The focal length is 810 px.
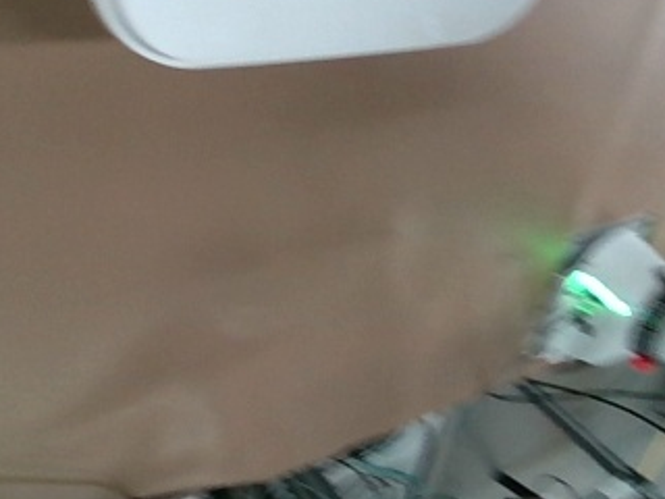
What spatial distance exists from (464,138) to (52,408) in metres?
0.49

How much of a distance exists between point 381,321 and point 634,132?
1.390 feet

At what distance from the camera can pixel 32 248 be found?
2.067 feet

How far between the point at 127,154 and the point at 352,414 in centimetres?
52.3

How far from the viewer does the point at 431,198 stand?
2.893 feet

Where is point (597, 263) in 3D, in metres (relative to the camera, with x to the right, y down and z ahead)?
(0.366, 0.018, 1.121)

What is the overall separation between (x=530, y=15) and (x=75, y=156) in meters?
0.48

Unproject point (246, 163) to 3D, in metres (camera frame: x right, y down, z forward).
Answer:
(-0.076, -0.076, 0.706)

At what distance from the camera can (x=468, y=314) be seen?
1061mm

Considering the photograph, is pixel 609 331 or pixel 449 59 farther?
pixel 609 331

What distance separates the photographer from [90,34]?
560 mm

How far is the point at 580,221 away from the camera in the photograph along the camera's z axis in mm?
1094

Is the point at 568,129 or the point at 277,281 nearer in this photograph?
the point at 277,281

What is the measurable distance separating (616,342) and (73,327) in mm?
748

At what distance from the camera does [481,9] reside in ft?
1.79

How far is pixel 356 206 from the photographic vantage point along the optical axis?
81.9 centimetres

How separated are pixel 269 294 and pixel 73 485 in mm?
272

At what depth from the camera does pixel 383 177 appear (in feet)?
2.68

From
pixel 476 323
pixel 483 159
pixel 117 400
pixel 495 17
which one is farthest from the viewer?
pixel 476 323

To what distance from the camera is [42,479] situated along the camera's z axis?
30.59 inches

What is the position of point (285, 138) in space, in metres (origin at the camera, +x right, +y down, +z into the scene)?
(-0.042, -0.100, 0.716)

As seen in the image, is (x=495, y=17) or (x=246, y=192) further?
(x=246, y=192)

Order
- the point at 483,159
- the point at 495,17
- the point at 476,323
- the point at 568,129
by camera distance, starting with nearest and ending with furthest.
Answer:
the point at 495,17, the point at 483,159, the point at 568,129, the point at 476,323
